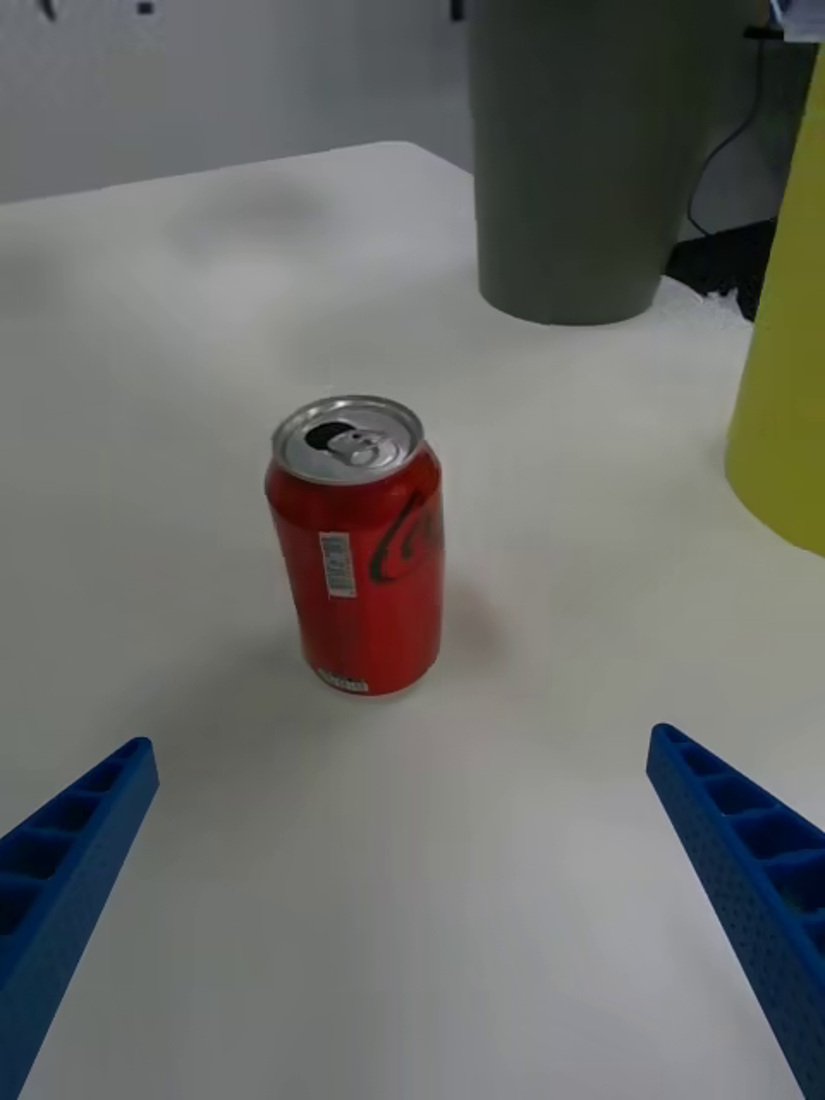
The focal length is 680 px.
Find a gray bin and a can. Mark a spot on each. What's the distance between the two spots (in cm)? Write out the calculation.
Gray bin: at (576, 157), depth ≈ 48.2 cm
Can: at (360, 550), depth ≈ 23.9 cm
Offset across the image ≈ 31.8 cm
Depth offset = 48.2 - 23.9 = 24.3 cm
Distance = √(offset across the image² + depth offset²) = √(31.8² + 24.3²) = 40.0 cm
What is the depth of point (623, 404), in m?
0.489
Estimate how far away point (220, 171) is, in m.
0.898
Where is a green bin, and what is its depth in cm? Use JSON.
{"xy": [793, 346], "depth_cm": 33.5}
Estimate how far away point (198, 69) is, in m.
1.353
